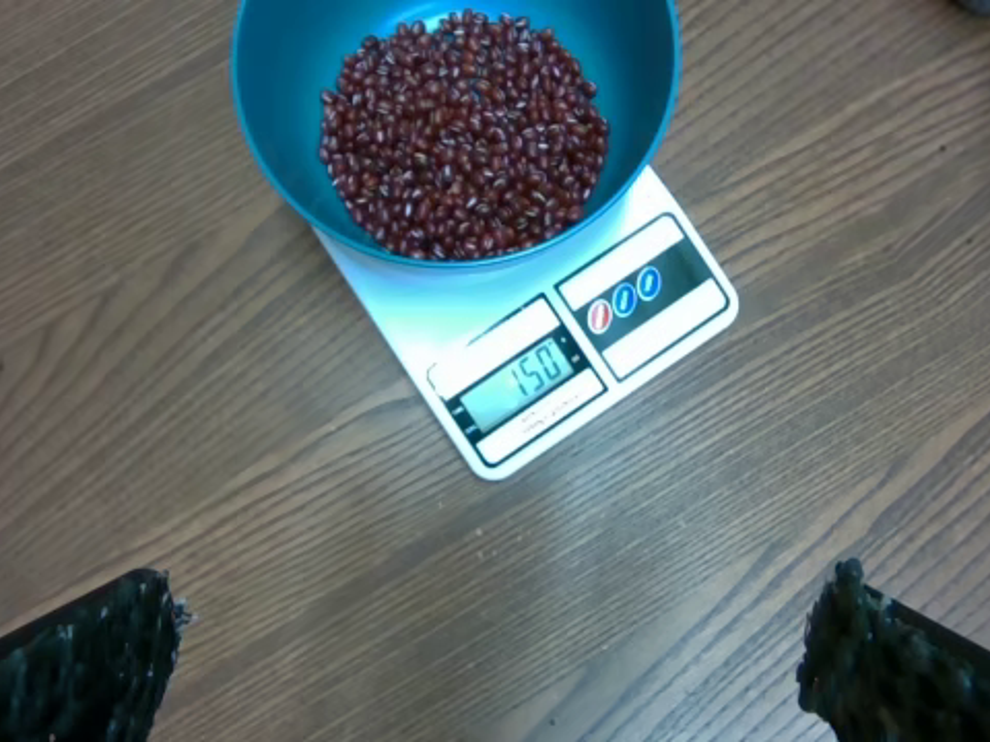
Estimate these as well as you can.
- What's the left-right, up-down, front-back correction to get the jaws on the blue bowl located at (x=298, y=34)?
a: left 9 cm, up 8 cm, forward 24 cm
b: right 9 cm, down 8 cm, forward 24 cm
c: right 9 cm, up 8 cm, forward 24 cm
d: left 9 cm, down 8 cm, forward 24 cm
- a
- I need to know whether the white scale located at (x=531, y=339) is less than 40 cm from the hand's fingertips.
a: No
b: Yes
- b
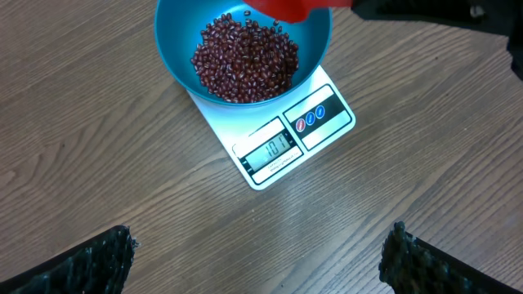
- What's the left-right, up-down, front-back correction to get the jaws on the blue bowl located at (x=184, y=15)?
a: left 8 cm, down 7 cm, forward 25 cm
b: right 8 cm, down 7 cm, forward 25 cm
c: right 8 cm, up 7 cm, forward 25 cm
d: left 8 cm, up 7 cm, forward 25 cm
- d
- I need to know whether the white scale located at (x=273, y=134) is less than 30 cm from the hand's fingertips.
a: Yes
b: No
- a
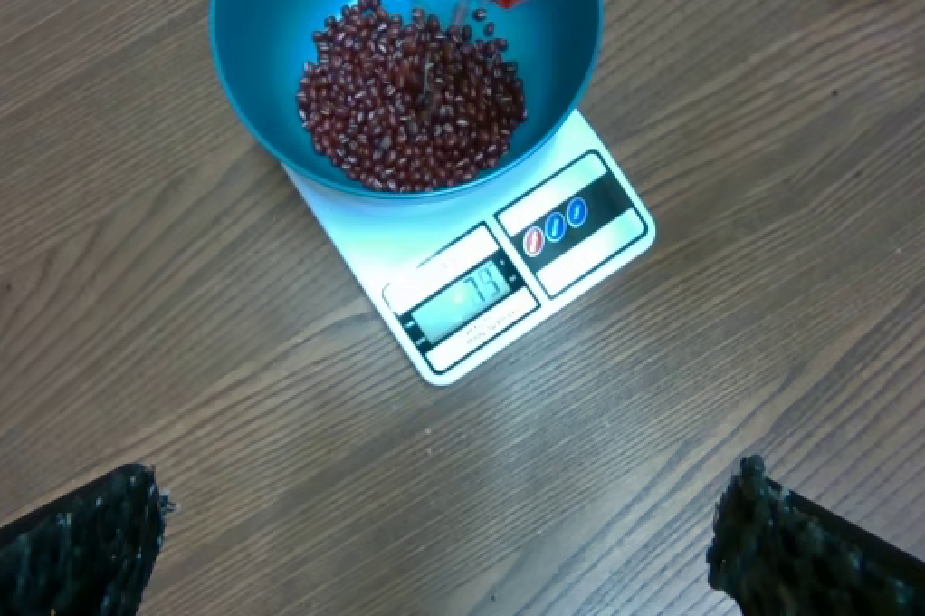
- What's the left-right, up-down, front-back correction to get the jaws on the blue bowl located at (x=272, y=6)?
a: right 9 cm, up 7 cm, forward 24 cm
b: right 9 cm, down 7 cm, forward 24 cm
c: left 9 cm, up 7 cm, forward 24 cm
d: left 9 cm, down 7 cm, forward 24 cm
- c
- I need to know whether the white scale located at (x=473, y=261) is less than 40 cm from the hand's fingertips.
a: Yes
b: No
- a
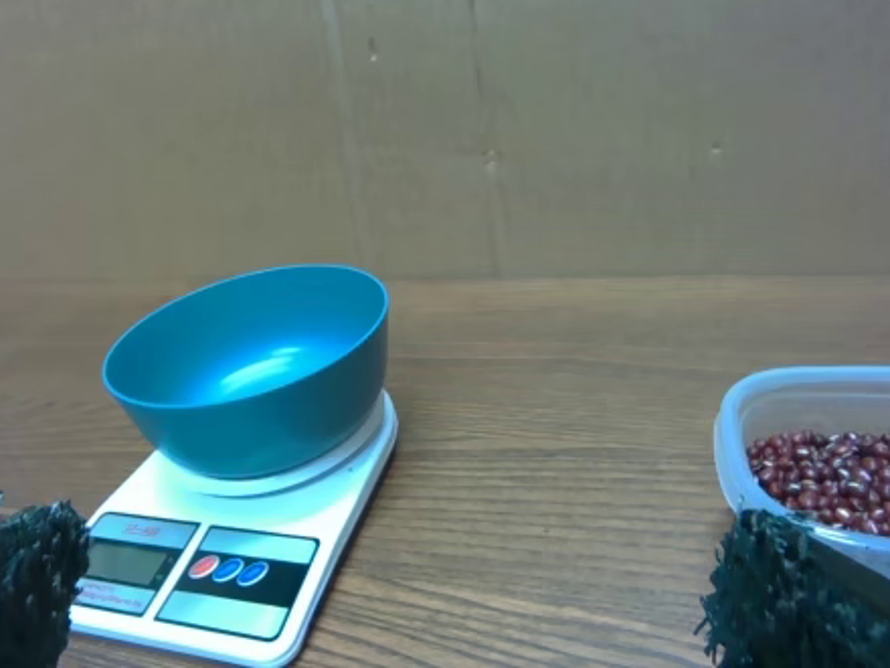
- What's the left-right, up-down, front-back correction to get the jaws on the white scale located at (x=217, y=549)?
a: left 10 cm, up 19 cm, forward 18 cm
b: right 10 cm, down 19 cm, forward 18 cm
c: left 10 cm, down 19 cm, forward 18 cm
d: right 10 cm, up 19 cm, forward 18 cm
- c
- I need to know whether the blue bowl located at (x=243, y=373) is less than 20 cm from the hand's fingertips.
a: Yes
b: No
- b
